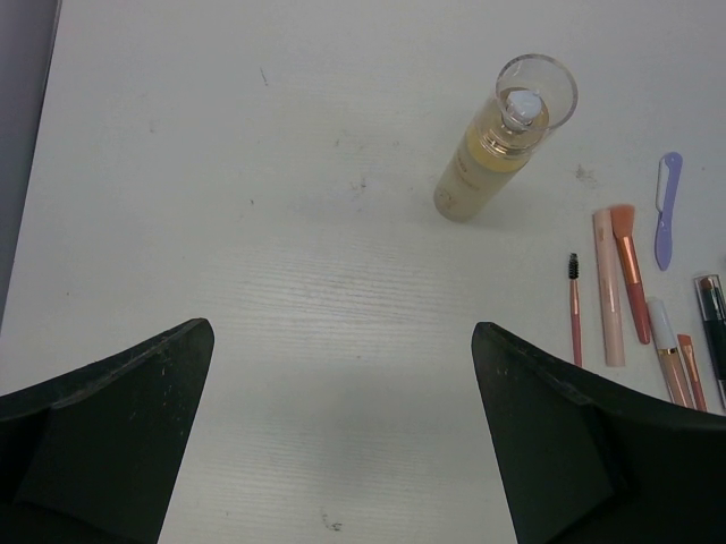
Operator: After exchanging the two side halves of this picture, would the right half contain the pale pink tube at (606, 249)?
Robot: no
Operator: Assuming x increases rightward, does the pale pink tube have a larger x-coordinate than the image's centre pixel?
Robot: yes
Operator: If a scanner read this picture from top to bottom, which of the beige-liquid bottle at (533, 101) or the pale pink tube would get scanned last?
Robot: the pale pink tube
Operator: Suppose a lens blur is added that grows stronger with distance from the camera. Which of the beige-liquid bottle at (533, 101) or the pale pink tube would be less blurred?
Robot: the beige-liquid bottle
